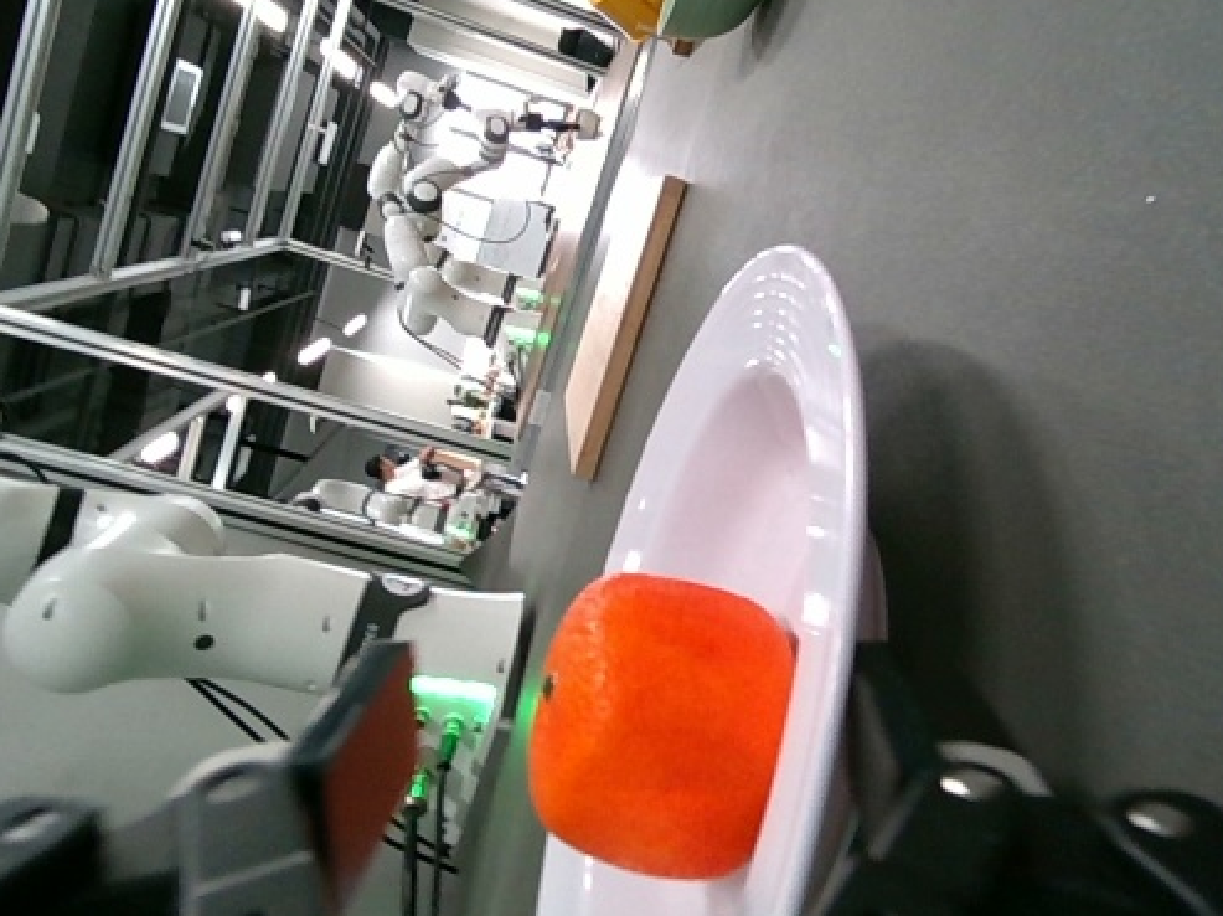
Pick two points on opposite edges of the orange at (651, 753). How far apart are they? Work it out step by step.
True size ~ 6.3 cm
Opposite edges: (628, 867), (688, 581)
Size in pixels = sqrt((688 - 628)**2 + (867 - 581)**2) = 292 px
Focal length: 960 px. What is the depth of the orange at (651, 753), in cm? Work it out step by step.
Depth = focal length * true size / size in pixels = 960 * 6.3 / 292 = 20.7 cm
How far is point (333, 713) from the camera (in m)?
0.133
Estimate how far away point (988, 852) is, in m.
0.100
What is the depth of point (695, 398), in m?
0.303
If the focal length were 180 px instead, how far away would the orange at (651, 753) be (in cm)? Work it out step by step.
Depth = focal length * true size / size in pixels = 180 * 6.3 / 292 = 3.9 cm
